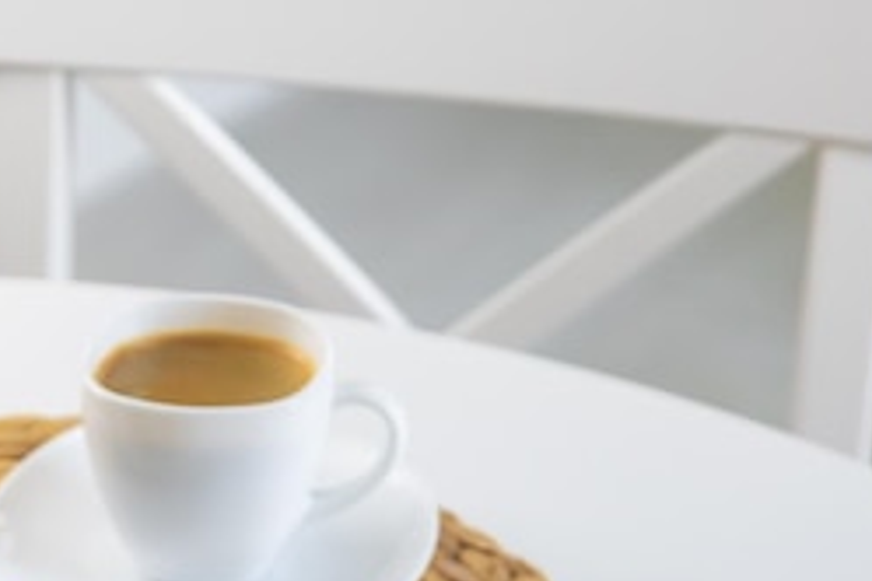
[request] Compute the depth of the white coffee cup in camera coordinates. I need it in metres. A rough figure will do. Leave out the unit.
[reply] 1.4
[request] I'm curious how wide the white coffee cup is. I need it in metres. A rough figure will do. Leave out the unit.
[reply] 0.1
